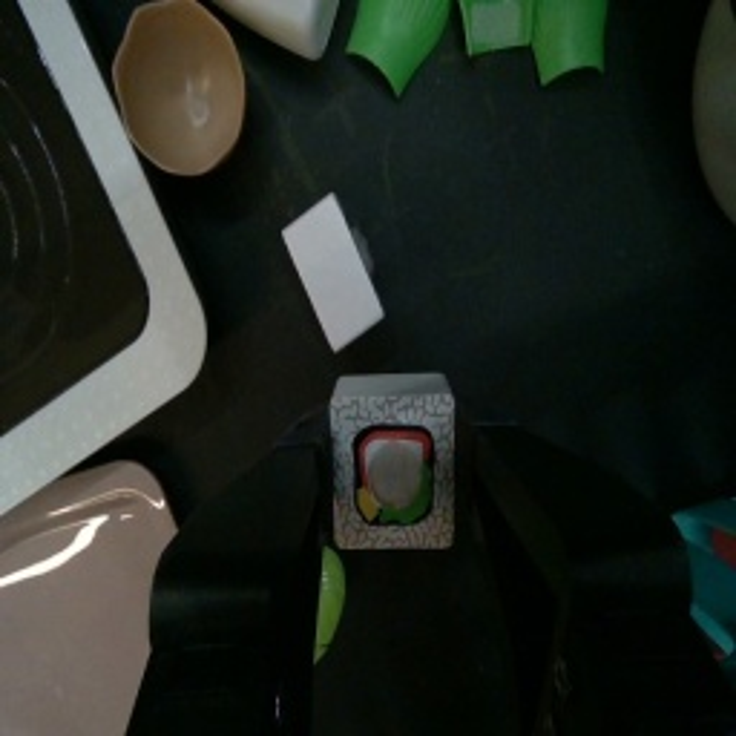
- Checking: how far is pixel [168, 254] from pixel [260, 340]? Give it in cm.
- About 4 cm
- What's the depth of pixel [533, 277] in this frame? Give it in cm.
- About 18 cm
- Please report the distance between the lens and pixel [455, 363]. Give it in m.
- About 0.19 m
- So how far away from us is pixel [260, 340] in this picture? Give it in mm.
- About 182 mm
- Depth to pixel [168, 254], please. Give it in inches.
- About 6 in
